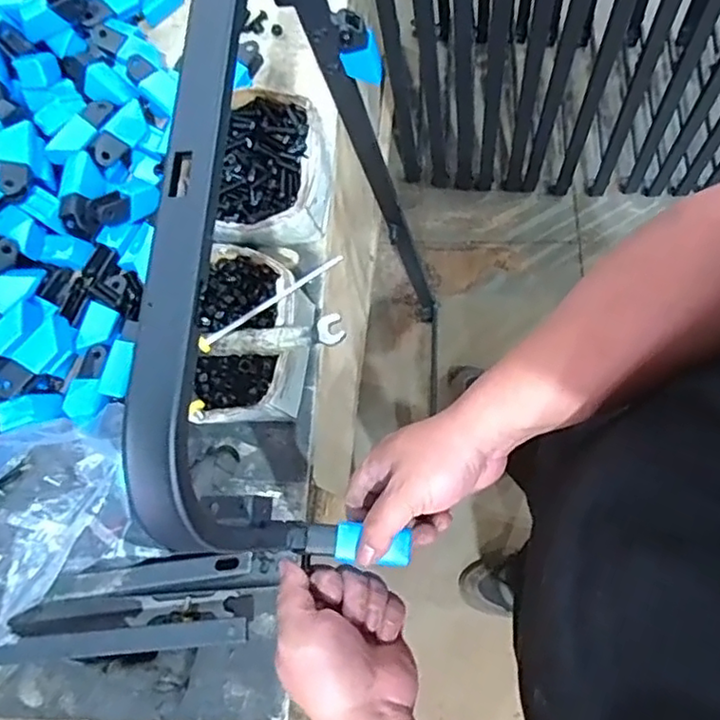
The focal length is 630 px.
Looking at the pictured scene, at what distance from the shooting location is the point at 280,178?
63.4 centimetres

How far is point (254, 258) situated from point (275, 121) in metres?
0.156

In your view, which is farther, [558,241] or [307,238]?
[558,241]

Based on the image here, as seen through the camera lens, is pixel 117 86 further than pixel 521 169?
No

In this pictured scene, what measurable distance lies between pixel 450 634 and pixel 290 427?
2.724 ft

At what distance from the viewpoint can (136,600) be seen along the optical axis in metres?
0.605

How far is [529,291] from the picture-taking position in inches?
56.14

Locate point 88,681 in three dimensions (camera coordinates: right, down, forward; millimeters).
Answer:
(-234, 279, 586)

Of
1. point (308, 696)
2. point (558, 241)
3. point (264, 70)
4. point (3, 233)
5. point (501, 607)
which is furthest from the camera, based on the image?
point (558, 241)

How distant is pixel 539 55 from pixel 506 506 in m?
1.131

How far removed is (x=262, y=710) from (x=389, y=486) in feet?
0.902

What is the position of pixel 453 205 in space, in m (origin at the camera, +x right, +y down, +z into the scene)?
(0.230, -0.378, 1.496)

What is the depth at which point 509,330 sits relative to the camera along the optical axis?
141.0 cm

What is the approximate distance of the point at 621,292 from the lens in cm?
36.6

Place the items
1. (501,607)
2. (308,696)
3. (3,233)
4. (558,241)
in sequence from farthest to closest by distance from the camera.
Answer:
1. (558,241)
2. (501,607)
3. (3,233)
4. (308,696)

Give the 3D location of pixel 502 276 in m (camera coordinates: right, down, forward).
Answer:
(0.335, -0.195, 1.429)

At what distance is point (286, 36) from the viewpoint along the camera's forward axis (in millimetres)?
762

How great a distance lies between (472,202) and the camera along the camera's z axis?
1.493 metres

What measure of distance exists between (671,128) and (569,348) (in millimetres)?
1384

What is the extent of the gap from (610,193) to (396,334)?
62.4 cm

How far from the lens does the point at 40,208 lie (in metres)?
0.664

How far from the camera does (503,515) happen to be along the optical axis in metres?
1.296

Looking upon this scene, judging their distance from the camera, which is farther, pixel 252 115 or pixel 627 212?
pixel 627 212
